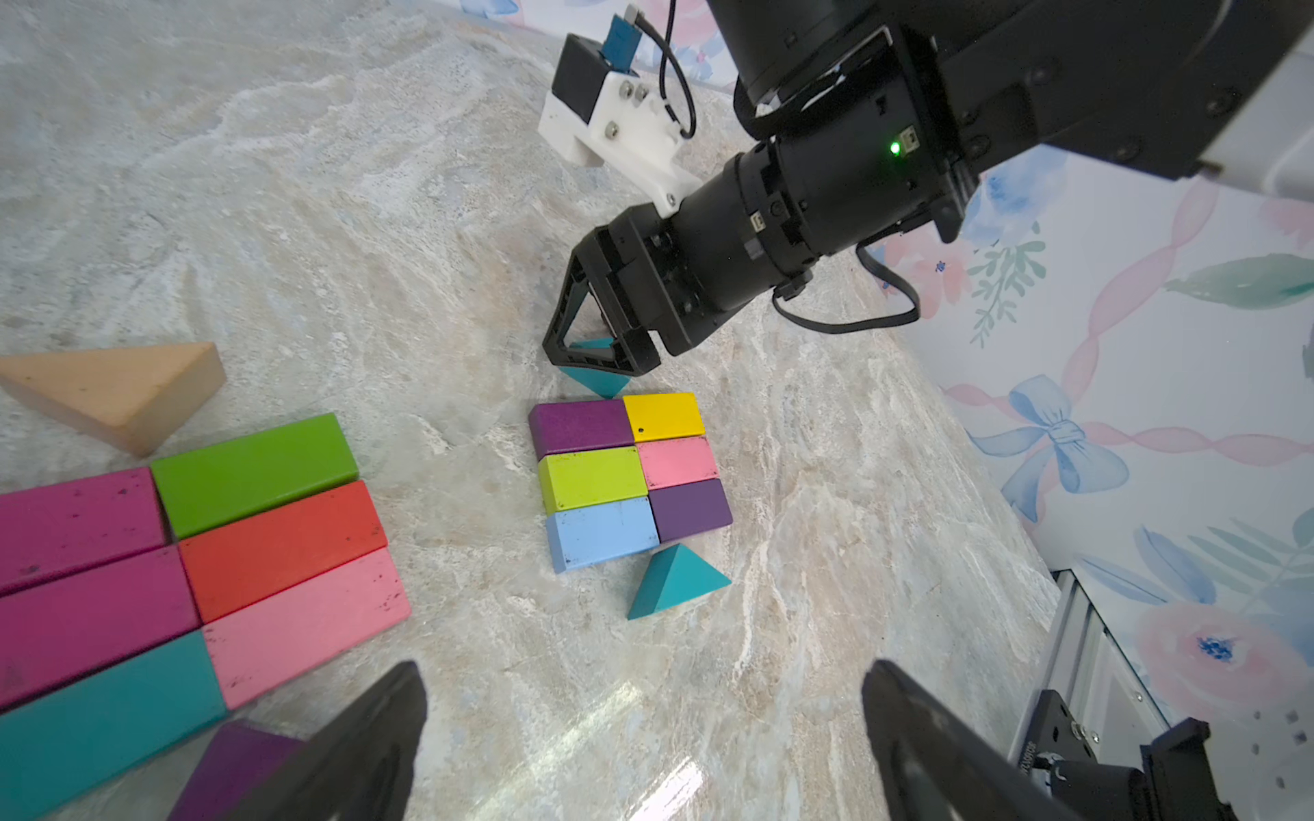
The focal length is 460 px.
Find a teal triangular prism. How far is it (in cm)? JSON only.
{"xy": [676, 579], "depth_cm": 24.7}
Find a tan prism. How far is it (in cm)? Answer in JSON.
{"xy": [113, 391], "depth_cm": 15.9}
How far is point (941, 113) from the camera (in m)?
0.168
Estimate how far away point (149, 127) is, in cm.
22.5
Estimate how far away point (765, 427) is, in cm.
37.9
